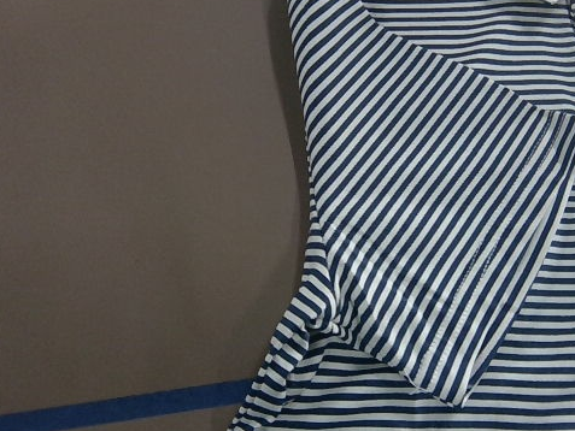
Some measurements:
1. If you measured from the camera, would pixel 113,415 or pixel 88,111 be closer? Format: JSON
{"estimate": "pixel 113,415"}
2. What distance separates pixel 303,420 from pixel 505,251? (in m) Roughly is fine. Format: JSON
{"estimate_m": 0.13}
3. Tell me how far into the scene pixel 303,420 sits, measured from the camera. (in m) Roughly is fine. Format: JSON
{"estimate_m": 0.24}
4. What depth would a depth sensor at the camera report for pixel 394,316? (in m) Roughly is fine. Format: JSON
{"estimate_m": 0.25}
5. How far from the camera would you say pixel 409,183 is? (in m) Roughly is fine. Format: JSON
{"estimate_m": 0.28}
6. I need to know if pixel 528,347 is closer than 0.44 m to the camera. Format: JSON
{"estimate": true}
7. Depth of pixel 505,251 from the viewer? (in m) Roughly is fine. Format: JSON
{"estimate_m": 0.27}
